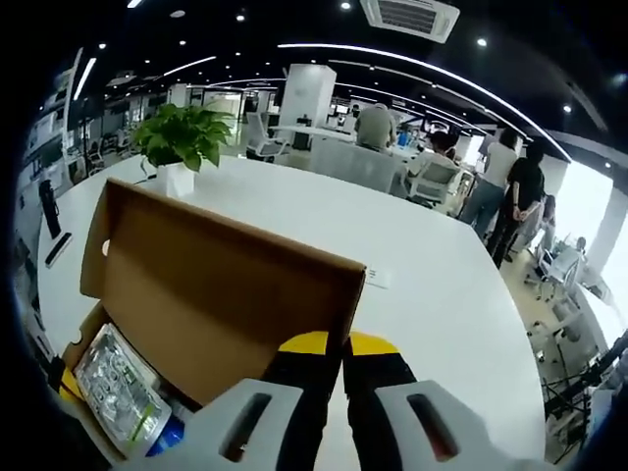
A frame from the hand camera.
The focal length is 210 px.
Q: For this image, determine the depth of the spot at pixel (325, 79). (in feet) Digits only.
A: 13.1
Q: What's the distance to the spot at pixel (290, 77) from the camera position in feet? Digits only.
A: 13.0
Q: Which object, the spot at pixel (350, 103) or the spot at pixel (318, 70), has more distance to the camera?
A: spot at pixel (350, 103)
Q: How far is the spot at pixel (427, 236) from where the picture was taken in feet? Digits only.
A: 2.1
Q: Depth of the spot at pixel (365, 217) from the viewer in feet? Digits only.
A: 2.2
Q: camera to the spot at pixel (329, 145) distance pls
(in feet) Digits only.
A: 3.7
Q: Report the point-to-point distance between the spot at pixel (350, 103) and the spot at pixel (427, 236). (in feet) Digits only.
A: 19.6
